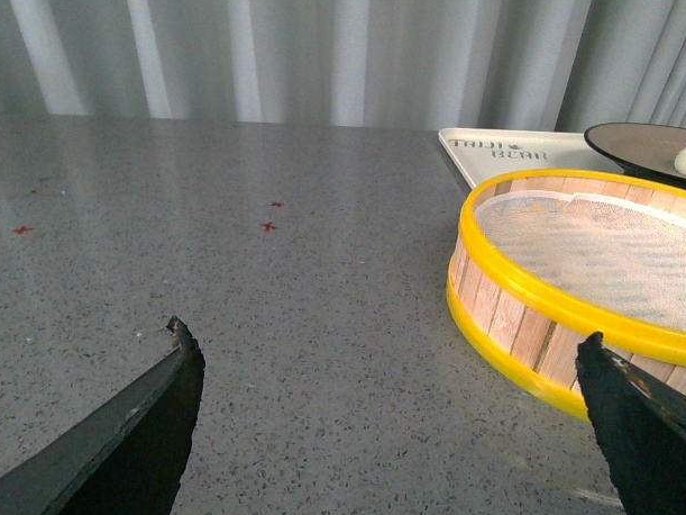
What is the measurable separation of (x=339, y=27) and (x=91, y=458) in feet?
2.174

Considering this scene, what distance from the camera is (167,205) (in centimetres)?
44.4

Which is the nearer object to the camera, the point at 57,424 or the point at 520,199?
the point at 57,424

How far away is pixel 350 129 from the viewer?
70.3 cm

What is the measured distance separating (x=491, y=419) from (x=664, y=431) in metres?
0.171

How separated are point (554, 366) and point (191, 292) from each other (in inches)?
9.41

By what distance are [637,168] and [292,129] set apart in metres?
0.461

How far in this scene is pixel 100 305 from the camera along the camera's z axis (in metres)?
0.305

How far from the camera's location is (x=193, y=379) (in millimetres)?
92

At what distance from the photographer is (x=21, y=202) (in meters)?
0.438

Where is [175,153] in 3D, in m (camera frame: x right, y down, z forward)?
(-0.215, -0.134, 0.578)

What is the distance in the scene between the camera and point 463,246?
11.50 inches

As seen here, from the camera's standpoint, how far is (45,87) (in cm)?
67.6

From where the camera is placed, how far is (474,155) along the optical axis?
0.617 metres

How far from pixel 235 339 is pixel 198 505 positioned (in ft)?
0.348

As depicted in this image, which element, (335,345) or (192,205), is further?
(192,205)

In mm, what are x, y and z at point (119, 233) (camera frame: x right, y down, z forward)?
(-196, -21, 394)

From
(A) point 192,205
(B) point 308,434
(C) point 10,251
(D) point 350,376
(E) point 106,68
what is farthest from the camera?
(E) point 106,68

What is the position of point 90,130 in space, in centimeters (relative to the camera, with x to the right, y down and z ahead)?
(-36.8, -18.4, 65.2)

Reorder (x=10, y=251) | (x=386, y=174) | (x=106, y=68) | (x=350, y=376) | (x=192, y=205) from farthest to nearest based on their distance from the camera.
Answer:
1. (x=106, y=68)
2. (x=386, y=174)
3. (x=192, y=205)
4. (x=10, y=251)
5. (x=350, y=376)

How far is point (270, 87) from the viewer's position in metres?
0.671

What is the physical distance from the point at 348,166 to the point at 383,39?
22.0 centimetres

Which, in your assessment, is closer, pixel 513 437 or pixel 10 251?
pixel 513 437
